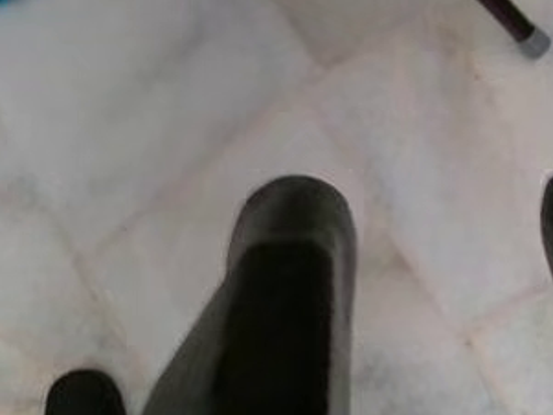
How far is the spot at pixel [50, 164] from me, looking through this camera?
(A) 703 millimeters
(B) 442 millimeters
(A) 703 millimeters
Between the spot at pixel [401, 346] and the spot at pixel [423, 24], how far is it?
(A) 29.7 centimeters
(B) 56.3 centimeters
(A) 29.7 centimeters
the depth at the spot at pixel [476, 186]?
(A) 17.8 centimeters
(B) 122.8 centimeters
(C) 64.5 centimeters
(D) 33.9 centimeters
(C) 64.5 centimeters
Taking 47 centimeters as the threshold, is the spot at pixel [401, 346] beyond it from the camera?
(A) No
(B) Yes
(B) Yes
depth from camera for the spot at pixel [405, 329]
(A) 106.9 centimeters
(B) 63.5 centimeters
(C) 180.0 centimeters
(B) 63.5 centimeters
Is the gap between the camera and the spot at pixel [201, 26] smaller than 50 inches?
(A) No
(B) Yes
(B) Yes
